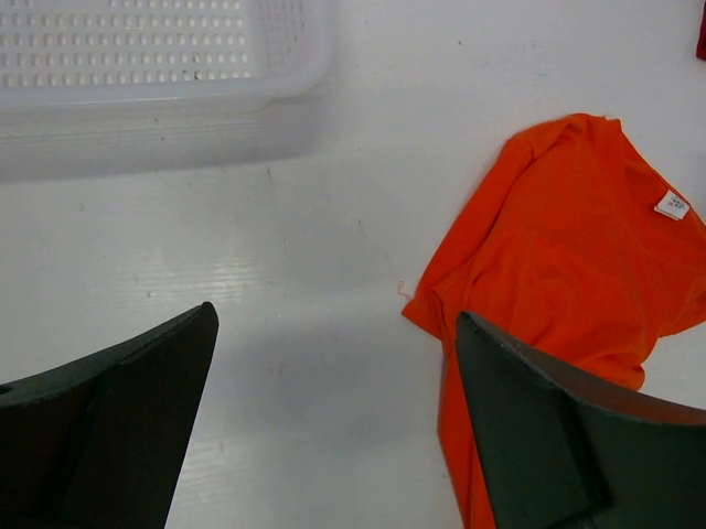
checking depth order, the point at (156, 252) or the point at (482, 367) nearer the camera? I'd say the point at (482, 367).
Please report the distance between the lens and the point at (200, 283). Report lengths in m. I'd estimate 0.333 m.
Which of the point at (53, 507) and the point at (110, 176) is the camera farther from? The point at (110, 176).
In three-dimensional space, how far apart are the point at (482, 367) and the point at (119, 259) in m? About 0.293 m apart.
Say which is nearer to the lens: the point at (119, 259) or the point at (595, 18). It's the point at (119, 259).
